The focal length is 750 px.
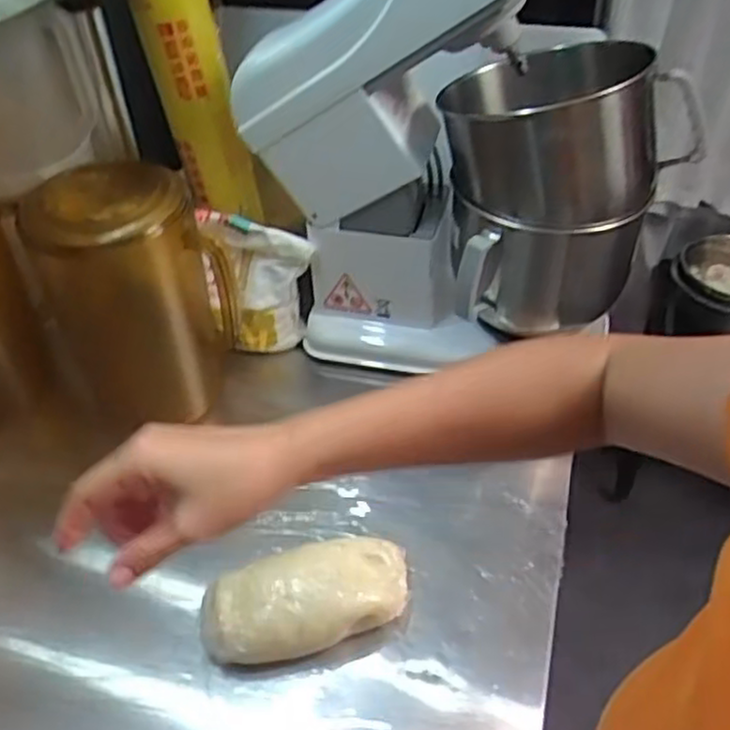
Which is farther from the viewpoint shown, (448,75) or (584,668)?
(584,668)

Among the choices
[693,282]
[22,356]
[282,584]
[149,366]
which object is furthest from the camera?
[693,282]

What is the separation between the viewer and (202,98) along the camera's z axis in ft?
3.12

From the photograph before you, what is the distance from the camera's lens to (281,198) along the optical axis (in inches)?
41.89

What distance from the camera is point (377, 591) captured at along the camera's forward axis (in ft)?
2.40

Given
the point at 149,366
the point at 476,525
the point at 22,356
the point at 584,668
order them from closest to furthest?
the point at 476,525 → the point at 22,356 → the point at 149,366 → the point at 584,668

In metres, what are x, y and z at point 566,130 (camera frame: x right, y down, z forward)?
(0.197, -0.229, 0.735)

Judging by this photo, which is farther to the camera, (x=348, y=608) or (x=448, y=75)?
(x=448, y=75)

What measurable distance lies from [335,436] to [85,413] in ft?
2.40

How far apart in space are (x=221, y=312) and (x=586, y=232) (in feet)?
1.59

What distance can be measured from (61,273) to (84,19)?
0.42 metres

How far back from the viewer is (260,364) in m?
1.05

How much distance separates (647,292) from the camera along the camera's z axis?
2.02 metres

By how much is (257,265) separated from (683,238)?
133.0cm

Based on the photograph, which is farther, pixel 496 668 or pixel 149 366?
pixel 149 366

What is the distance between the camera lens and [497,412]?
1.480 feet

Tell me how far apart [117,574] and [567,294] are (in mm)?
619

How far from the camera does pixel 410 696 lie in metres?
0.72

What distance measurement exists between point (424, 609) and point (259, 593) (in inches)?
6.66

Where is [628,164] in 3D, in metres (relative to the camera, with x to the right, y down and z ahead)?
(0.276, -0.210, 0.788)

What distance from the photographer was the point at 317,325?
1025mm

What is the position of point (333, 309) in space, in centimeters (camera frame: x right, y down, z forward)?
(-4.3, -7.6, 101.6)

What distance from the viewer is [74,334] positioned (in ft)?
3.29
